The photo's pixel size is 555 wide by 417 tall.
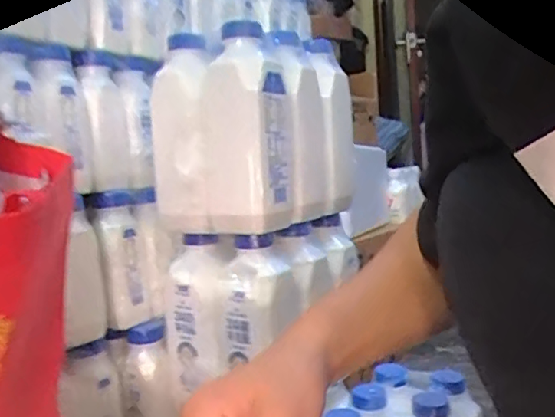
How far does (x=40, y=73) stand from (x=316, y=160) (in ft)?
0.969

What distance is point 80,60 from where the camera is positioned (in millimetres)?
593

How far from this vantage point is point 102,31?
0.610 m

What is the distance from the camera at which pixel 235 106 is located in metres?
0.531

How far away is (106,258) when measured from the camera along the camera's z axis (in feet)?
1.946

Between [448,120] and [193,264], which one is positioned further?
[193,264]

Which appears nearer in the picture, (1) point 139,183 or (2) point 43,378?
(2) point 43,378

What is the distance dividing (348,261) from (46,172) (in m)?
0.415

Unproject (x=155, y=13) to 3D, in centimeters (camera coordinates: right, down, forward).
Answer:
(-14.3, -22.8, 65.1)

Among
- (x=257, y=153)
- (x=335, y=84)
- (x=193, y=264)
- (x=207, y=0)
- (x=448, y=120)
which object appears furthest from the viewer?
(x=207, y=0)

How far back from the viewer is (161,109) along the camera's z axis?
561 millimetres

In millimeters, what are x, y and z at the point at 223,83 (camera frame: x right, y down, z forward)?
(-52, -120, 538)

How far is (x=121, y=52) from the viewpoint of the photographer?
632mm

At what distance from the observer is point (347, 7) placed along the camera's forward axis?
269.3cm

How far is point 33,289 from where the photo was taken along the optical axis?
26.3 cm

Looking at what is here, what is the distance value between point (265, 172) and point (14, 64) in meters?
0.262

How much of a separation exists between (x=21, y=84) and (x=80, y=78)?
69 mm

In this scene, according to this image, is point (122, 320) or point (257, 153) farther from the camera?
point (122, 320)

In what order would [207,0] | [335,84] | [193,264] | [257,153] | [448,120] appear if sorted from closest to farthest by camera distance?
[448,120]
[257,153]
[193,264]
[335,84]
[207,0]

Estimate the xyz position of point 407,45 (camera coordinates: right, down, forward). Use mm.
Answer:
(538, -674, 2305)

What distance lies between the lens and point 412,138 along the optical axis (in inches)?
87.28

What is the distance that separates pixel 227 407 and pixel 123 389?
351mm

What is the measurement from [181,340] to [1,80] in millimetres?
304
